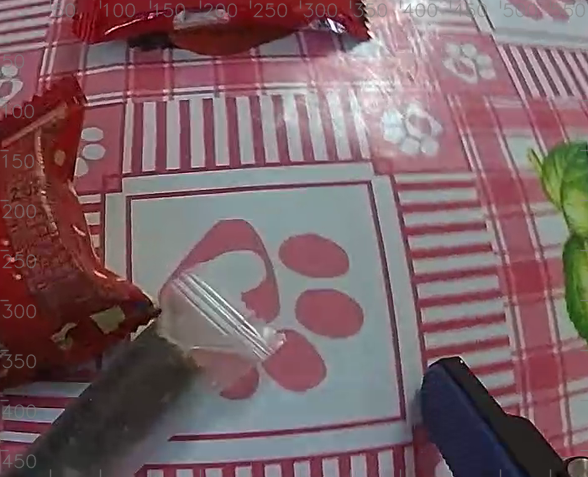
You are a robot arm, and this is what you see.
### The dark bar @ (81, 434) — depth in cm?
9.3 cm

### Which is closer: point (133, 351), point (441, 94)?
point (133, 351)

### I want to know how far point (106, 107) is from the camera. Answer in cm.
13.7 cm

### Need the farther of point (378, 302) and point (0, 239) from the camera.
point (378, 302)

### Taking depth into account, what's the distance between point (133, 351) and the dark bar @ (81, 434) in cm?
2.1 cm

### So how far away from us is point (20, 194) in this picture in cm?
9.5 cm

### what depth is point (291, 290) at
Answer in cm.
12.4 cm

